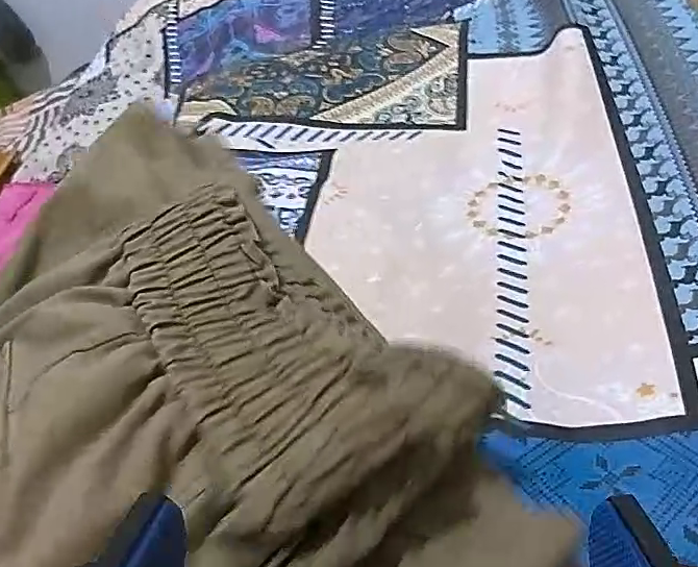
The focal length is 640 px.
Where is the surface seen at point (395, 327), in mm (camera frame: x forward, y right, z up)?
(275, 20, -19)

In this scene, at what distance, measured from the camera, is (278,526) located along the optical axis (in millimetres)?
129

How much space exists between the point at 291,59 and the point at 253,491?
393mm

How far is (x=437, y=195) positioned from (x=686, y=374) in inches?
6.79

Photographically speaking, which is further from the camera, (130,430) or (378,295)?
(378,295)

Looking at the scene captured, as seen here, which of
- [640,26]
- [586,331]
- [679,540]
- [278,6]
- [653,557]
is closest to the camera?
[653,557]

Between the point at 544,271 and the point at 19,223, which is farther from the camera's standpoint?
the point at 19,223

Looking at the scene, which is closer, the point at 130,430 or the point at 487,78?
the point at 130,430

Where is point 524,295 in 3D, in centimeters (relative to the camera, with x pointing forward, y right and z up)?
(27.3, 7.6, -0.5)

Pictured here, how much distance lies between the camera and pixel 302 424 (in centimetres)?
14.4

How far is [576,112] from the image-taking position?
0.356m

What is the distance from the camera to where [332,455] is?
13.8 cm

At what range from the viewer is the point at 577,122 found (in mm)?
351

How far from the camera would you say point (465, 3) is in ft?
1.740

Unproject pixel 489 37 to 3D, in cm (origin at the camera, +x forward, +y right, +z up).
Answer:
(44.2, 10.0, 18.3)

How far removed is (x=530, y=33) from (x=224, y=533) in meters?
0.419

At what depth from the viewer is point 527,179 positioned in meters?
0.336

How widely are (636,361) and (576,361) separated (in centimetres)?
2.3

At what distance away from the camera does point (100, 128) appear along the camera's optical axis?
0.680 metres

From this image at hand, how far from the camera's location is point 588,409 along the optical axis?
215 millimetres

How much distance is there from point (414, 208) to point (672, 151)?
0.143 metres

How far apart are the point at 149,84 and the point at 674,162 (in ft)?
1.994

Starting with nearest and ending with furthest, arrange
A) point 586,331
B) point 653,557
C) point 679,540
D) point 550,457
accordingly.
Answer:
1. point 653,557
2. point 679,540
3. point 550,457
4. point 586,331
